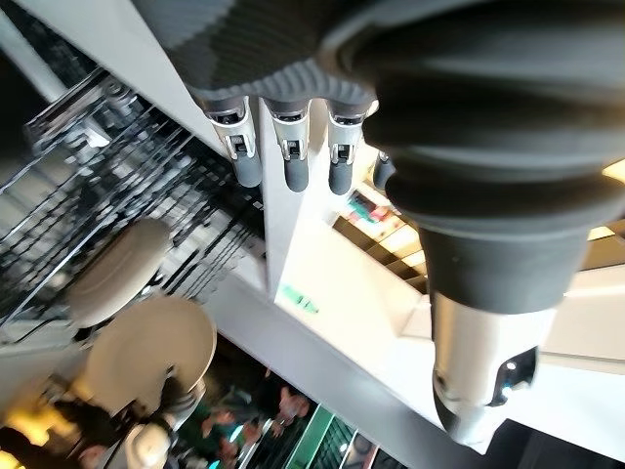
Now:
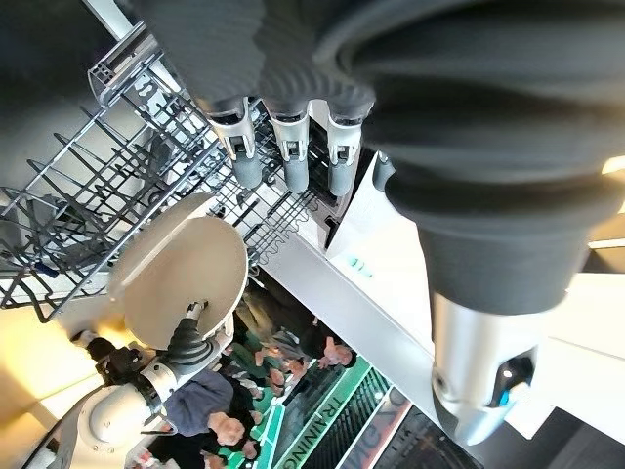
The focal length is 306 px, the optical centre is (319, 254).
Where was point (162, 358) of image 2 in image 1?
moved
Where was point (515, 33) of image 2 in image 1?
on the gripper
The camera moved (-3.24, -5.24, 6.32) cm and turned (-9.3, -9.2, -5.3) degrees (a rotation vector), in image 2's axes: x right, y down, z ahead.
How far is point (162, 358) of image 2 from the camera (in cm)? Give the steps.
In image 1: it moved, so can't triangulate
Depth by eye ≈ 36.5 cm
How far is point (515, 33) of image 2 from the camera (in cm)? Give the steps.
In image 1: it moves with the camera, so can't triangulate
Depth by eye ≈ 4.4 cm
